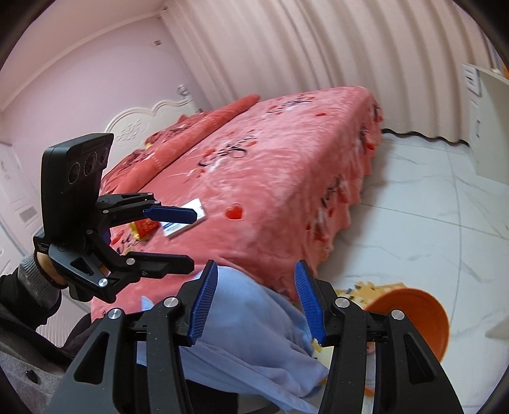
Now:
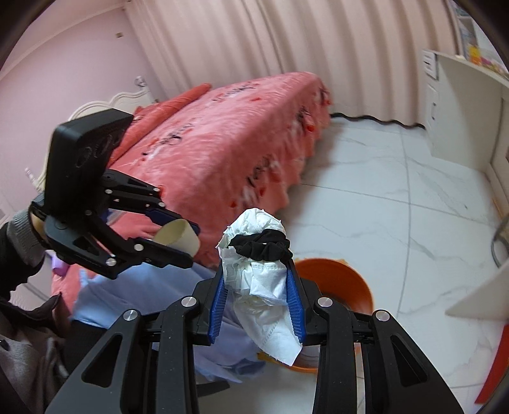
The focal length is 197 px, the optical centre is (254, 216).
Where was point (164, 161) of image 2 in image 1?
[233, 176]
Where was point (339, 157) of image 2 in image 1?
[392, 176]
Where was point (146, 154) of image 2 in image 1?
[205, 166]
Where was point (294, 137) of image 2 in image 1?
[357, 156]
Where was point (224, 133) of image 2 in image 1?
[300, 150]
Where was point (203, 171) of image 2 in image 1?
[285, 191]
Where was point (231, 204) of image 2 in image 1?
[307, 226]
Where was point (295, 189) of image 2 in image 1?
[354, 209]
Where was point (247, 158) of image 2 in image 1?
[322, 177]
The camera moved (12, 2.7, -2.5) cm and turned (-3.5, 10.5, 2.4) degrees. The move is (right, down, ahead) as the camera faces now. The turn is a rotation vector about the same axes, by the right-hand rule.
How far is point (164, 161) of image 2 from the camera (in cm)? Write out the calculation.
Same point in image 1: (233, 176)
Lens distortion: too large to triangulate
Depth: about 55.9 cm
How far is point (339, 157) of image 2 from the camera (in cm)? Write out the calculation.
Same point in image 1: (392, 176)
Lens distortion: too large to triangulate
Depth: about 112.7 cm
